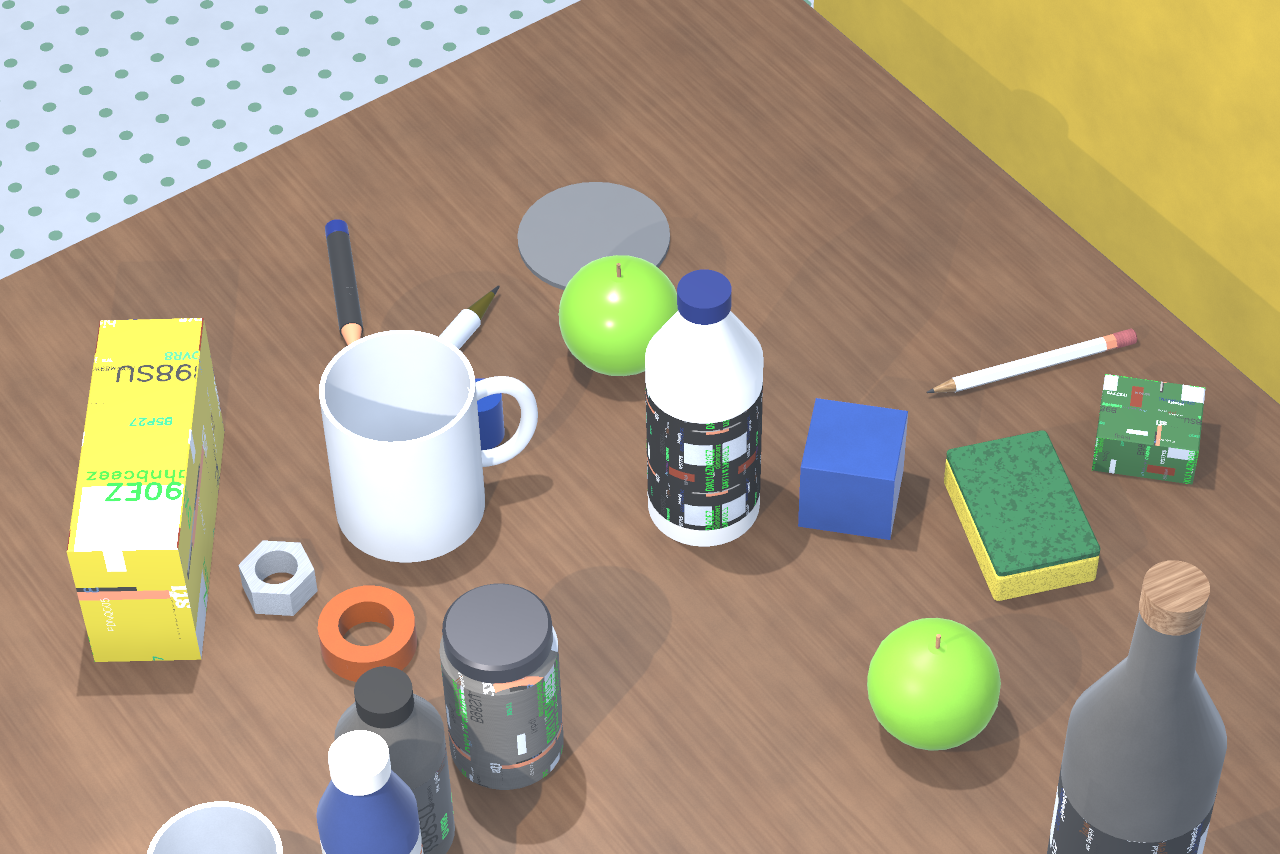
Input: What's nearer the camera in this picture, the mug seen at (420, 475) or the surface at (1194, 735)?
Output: surface at (1194, 735)
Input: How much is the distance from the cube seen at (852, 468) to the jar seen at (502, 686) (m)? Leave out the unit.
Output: 0.27
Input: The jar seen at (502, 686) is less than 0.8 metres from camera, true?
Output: Nope
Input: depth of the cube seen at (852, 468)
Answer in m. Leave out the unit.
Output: 1.70
